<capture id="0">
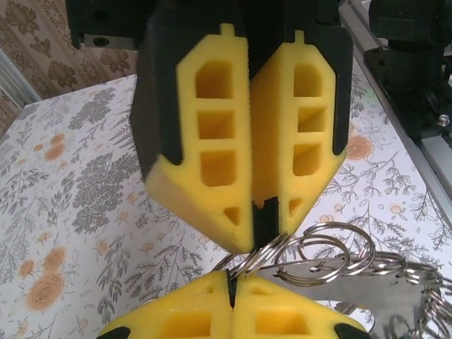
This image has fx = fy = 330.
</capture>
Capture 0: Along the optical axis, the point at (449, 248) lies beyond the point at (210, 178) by 18.9 cm.
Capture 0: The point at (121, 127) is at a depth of 57.7 cm.
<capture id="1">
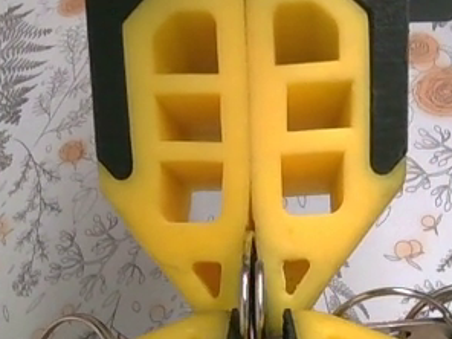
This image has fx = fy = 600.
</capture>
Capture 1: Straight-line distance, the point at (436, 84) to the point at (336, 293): 14.5 cm.
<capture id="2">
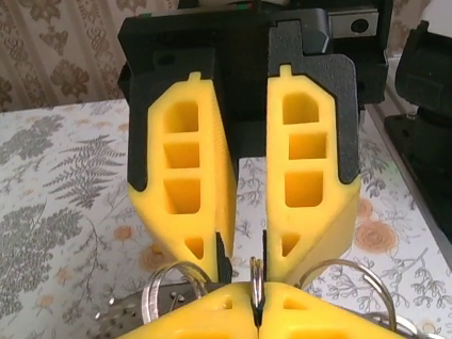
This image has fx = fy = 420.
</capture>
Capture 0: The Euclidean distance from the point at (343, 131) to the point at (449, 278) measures 24.1 cm.
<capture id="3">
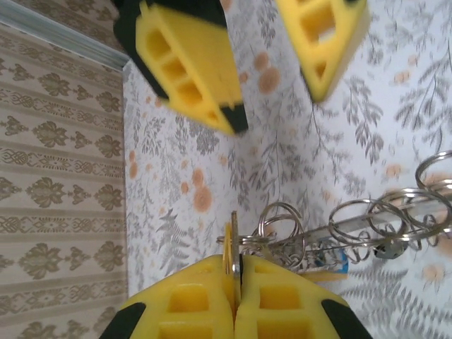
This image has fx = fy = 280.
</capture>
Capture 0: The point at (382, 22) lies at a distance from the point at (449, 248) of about 24.4 cm.
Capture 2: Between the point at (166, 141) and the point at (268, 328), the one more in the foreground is the point at (268, 328).
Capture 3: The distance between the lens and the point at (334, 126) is 32.9 cm.
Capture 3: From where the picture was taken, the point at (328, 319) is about 5.7 cm away.
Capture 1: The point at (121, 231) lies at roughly 36.3 cm from the camera.
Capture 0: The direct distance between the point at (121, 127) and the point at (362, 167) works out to 40.3 cm.
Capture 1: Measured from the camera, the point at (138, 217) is 9.8 cm away.
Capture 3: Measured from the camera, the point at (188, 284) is 7.1 cm away.
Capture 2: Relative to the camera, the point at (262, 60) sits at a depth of 14.2 cm.
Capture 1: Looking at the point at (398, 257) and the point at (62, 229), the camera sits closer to the point at (398, 257).
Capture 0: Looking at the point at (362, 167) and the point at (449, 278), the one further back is the point at (362, 167).
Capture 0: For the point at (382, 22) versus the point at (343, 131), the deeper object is the point at (382, 22).
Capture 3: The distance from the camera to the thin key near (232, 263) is 7.7 cm.
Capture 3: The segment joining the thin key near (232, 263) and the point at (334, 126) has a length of 29.3 cm.
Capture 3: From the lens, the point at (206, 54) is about 12.4 cm away.
